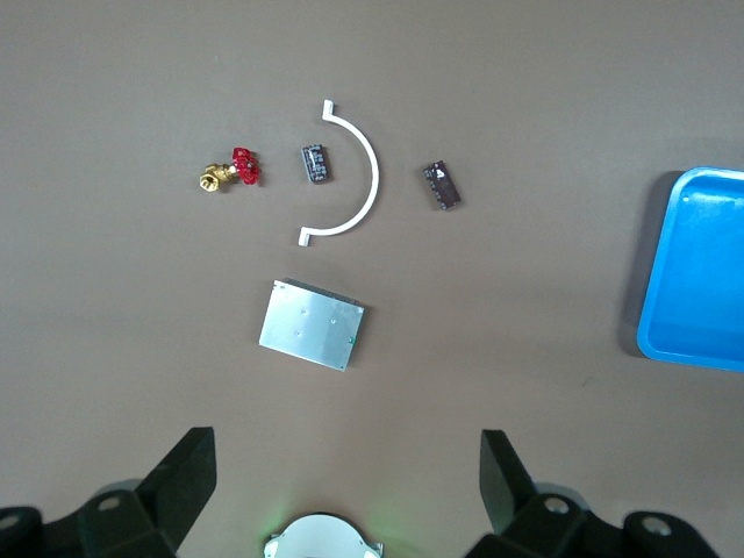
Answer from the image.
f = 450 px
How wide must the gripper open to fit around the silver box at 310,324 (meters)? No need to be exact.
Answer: 0.13 meters
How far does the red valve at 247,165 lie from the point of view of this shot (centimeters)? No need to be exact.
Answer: 60 centimeters
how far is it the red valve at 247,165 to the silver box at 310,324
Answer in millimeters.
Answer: 232 millimeters
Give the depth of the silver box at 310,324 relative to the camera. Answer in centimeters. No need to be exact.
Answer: 64 centimeters
